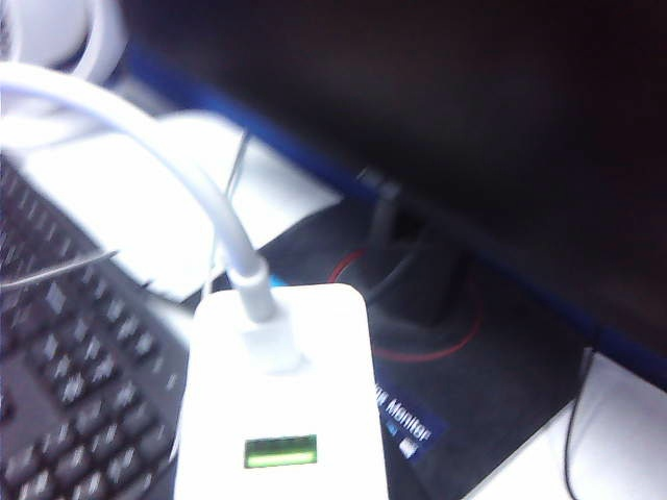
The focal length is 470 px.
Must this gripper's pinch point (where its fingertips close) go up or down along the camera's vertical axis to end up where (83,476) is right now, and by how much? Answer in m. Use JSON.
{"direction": "down", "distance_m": 0.082}

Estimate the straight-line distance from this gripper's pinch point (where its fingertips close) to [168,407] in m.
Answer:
0.213

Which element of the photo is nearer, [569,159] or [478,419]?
[569,159]

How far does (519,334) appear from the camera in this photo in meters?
0.353

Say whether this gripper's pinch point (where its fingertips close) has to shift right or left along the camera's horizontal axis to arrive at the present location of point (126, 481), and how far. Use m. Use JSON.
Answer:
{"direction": "left", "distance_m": 0.103}

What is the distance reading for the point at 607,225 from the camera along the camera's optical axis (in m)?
0.193

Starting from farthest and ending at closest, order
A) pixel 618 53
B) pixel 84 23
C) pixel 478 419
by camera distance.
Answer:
pixel 84 23, pixel 478 419, pixel 618 53

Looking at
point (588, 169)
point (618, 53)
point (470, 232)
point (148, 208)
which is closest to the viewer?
point (618, 53)

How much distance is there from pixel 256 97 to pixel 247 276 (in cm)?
26.9

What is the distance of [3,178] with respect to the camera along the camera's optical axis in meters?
0.454

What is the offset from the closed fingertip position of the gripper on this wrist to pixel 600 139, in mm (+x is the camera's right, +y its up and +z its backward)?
(107, 78, -83)

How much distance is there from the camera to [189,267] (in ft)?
1.295

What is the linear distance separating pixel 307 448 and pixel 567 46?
0.165 metres

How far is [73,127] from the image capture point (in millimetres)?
566

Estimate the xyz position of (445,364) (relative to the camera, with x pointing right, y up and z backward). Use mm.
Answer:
(74, -80, -329)

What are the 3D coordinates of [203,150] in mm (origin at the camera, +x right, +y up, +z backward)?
(-157, 113, -547)

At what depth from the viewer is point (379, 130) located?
258mm

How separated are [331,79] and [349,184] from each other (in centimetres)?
22.9

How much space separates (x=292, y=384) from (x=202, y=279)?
0.312m

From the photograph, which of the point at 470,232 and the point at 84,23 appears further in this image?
the point at 84,23

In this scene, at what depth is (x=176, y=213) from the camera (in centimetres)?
45.4

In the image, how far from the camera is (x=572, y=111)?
181mm

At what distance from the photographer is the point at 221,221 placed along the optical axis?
0.248 ft

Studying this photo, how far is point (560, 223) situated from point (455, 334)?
0.160 metres

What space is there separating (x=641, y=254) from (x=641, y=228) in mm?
12

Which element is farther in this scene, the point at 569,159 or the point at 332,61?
the point at 332,61

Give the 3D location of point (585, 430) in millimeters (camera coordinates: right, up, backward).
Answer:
(159, -119, -309)
